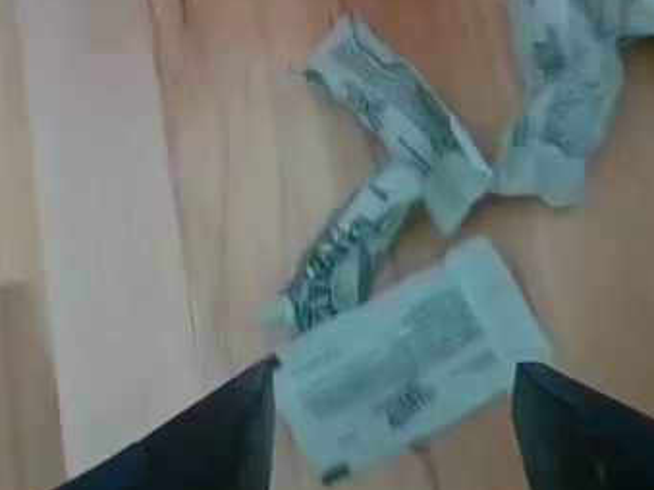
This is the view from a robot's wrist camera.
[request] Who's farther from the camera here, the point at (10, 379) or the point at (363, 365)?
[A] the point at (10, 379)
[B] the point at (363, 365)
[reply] A
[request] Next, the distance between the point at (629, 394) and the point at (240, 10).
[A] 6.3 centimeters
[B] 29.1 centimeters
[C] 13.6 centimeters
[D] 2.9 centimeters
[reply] C
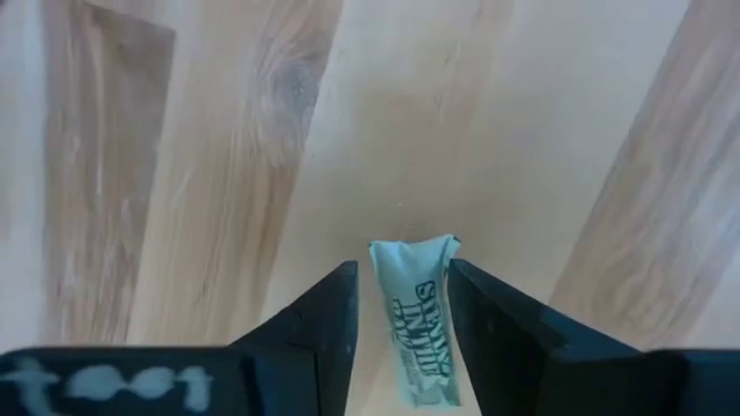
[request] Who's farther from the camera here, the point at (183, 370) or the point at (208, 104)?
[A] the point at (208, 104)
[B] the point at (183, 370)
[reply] A
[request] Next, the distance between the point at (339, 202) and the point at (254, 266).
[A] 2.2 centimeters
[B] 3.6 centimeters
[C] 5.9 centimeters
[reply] B
